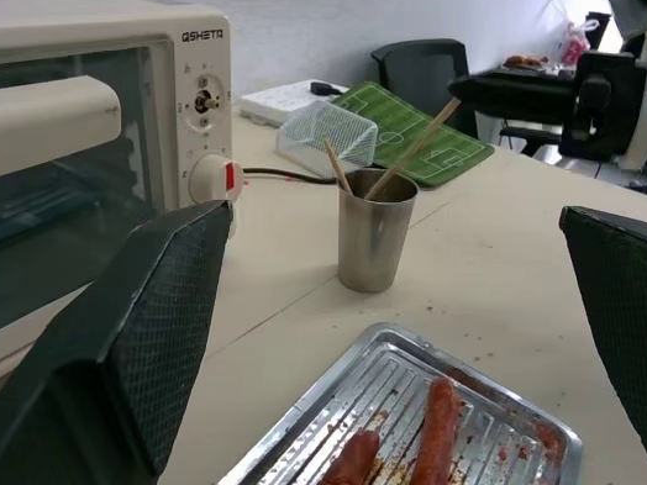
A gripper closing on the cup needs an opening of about 2.1 in.
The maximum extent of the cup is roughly 3.2 in.
